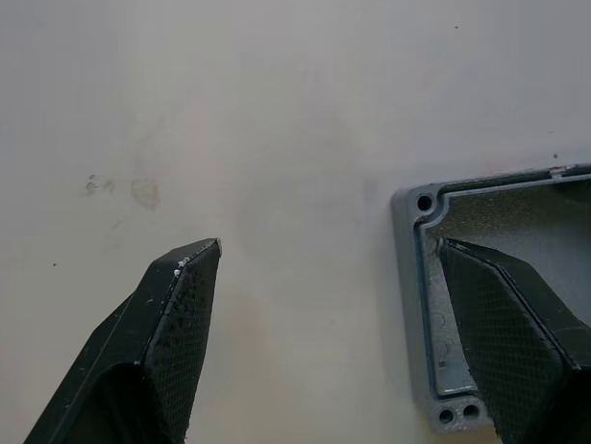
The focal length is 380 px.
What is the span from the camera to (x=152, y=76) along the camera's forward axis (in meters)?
0.116

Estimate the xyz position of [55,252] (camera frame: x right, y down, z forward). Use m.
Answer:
(-0.076, 0.010, 0.118)

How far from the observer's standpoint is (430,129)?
117 millimetres

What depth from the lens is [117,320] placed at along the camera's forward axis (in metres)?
0.064

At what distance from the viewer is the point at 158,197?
4.64 inches

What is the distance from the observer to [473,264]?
82 mm

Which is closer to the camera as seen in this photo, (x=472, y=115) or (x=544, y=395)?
(x=544, y=395)

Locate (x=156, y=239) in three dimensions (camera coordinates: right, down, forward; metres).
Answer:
(-0.044, 0.006, 0.118)

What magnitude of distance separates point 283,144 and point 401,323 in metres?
0.067

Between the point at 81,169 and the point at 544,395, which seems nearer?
the point at 544,395

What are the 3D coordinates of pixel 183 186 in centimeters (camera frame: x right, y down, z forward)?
(-3.5, -1.1, 11.8)

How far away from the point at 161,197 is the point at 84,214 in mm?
25

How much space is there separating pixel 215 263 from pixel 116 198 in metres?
0.039

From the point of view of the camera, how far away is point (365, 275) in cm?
11.9

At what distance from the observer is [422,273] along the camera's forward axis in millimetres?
118

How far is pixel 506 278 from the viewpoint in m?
0.072

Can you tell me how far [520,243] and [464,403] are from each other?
0.174ft

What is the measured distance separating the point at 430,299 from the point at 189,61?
0.105m

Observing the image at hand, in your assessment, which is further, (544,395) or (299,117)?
(299,117)

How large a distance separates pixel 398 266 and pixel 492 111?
0.185 feet

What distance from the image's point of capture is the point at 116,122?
11.7 centimetres
